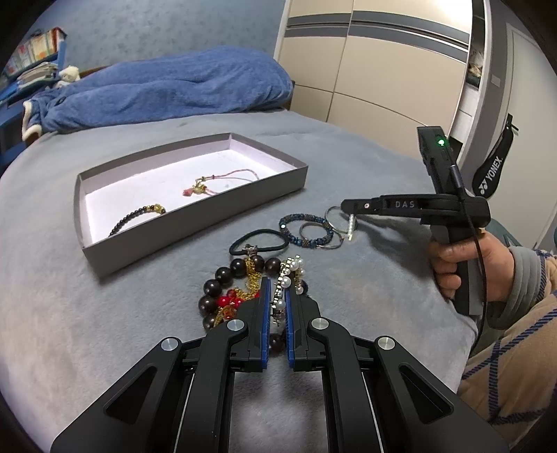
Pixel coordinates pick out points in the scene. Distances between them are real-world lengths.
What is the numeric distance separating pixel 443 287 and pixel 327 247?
14.4 cm

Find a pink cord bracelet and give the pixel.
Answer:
(219,181)

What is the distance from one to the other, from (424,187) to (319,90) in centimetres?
141.7

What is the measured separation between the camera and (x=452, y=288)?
0.556 ft

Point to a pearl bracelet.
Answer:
(287,278)

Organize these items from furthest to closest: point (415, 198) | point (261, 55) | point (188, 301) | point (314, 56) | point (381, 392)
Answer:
point (314, 56) → point (261, 55) → point (415, 198) → point (188, 301) → point (381, 392)

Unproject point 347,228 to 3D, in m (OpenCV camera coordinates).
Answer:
(0.084, -0.002, 0.255)

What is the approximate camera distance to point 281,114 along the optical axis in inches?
36.80

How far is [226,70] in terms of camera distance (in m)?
0.851

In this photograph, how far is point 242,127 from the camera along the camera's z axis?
0.617m

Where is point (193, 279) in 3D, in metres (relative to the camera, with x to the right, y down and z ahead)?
(-0.070, 0.040, 0.161)

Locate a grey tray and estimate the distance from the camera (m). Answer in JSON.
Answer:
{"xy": [195, 223], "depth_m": 0.192}

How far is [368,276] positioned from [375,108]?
1.407 metres

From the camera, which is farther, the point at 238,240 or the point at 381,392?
the point at 238,240

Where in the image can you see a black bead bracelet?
[138, 216]

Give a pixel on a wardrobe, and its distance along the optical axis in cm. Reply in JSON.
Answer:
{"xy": [376, 70], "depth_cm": 102.1}

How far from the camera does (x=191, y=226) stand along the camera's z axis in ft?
0.626

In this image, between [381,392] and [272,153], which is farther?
[272,153]

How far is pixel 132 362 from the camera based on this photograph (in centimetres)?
9.5

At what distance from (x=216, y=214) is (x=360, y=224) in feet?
0.587

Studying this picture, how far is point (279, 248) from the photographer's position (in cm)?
19.8

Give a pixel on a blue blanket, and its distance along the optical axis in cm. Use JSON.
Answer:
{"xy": [156, 93], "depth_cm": 68.5}

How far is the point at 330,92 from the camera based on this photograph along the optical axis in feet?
4.545
